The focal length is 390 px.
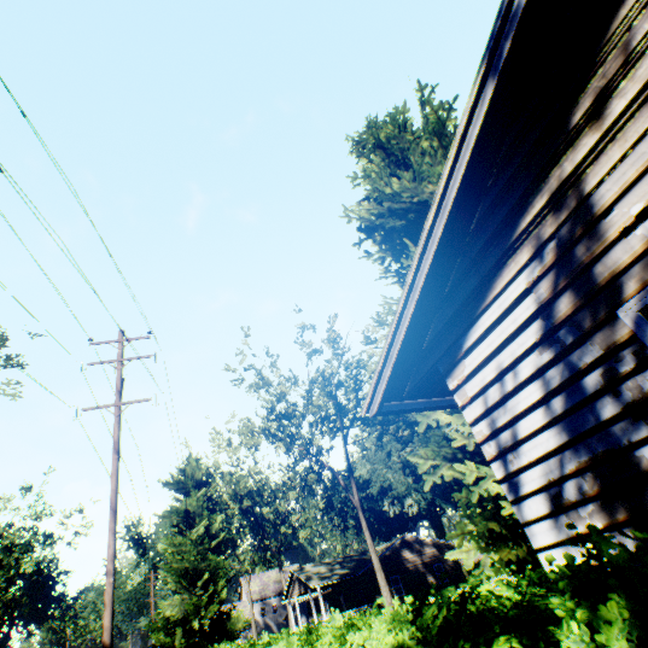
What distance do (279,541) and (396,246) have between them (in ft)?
169

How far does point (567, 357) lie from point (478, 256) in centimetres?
155

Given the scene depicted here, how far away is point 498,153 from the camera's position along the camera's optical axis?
443cm

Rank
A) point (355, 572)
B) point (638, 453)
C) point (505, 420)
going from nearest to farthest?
point (638, 453) → point (505, 420) → point (355, 572)

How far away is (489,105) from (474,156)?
456mm

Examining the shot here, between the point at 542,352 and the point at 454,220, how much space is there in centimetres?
179

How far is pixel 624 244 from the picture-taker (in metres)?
3.31

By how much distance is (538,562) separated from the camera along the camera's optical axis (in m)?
9.38

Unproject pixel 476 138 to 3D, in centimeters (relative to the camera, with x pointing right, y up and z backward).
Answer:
(154, 189, -408)

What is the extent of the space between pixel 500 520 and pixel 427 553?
34922mm

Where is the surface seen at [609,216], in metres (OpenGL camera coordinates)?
(2.40, 0.90, -3.42)

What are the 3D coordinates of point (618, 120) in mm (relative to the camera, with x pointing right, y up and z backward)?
(2423, 1678, -3376)

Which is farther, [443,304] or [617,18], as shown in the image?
[443,304]

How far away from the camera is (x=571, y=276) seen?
146 inches

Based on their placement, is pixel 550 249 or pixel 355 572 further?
pixel 355 572

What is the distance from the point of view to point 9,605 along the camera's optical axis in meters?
40.2

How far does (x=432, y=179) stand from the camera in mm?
14400

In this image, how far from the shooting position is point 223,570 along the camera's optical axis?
27634mm

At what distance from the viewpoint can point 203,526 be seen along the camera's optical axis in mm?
28817

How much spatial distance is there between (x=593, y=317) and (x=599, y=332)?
0.14 metres

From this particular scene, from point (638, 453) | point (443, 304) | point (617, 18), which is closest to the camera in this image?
point (638, 453)

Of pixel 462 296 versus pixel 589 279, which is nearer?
pixel 589 279

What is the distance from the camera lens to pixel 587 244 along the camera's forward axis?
358 cm
